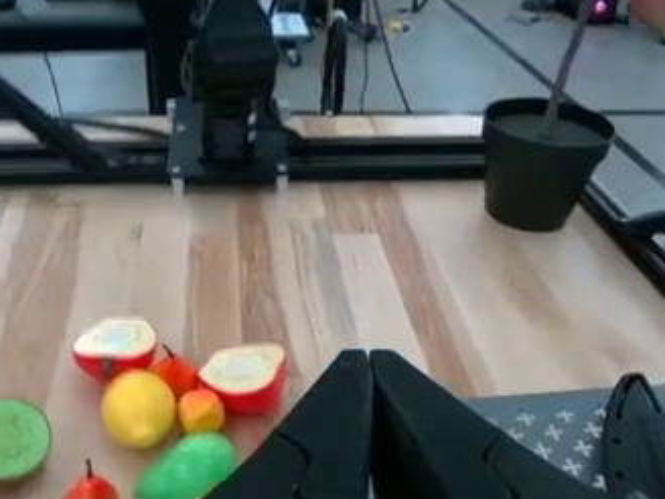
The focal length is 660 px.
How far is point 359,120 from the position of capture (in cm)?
85.5

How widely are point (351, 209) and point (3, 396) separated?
0.365 m

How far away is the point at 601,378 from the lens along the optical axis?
482 millimetres

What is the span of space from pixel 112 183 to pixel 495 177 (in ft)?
1.275

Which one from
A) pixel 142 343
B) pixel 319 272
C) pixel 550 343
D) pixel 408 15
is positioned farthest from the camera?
pixel 408 15

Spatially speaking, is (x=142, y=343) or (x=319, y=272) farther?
(x=319, y=272)

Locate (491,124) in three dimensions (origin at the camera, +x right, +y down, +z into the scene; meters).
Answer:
(0.148, -0.117, 0.625)

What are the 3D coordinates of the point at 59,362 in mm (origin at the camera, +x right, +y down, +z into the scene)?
(-194, 80, 456)

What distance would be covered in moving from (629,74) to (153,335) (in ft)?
13.910

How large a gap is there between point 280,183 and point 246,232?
95mm

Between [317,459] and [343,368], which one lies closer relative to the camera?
[317,459]

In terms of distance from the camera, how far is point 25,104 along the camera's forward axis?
624 mm

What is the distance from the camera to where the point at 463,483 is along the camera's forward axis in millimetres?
63

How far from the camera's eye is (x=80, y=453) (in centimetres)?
39.2

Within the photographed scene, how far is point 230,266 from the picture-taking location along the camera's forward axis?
0.569m

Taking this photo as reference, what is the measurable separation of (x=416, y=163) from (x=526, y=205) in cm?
14.4

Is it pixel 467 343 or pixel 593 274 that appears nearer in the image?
pixel 467 343

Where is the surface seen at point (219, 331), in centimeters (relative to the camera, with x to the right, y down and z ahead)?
(-8.6, 6.2, 49.6)

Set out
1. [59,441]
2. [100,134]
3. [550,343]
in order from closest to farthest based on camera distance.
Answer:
[59,441]
[550,343]
[100,134]

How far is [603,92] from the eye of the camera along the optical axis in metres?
3.737

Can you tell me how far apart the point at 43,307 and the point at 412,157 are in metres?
0.426

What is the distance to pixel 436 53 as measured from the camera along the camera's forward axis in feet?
13.520

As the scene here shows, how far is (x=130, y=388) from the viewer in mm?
388
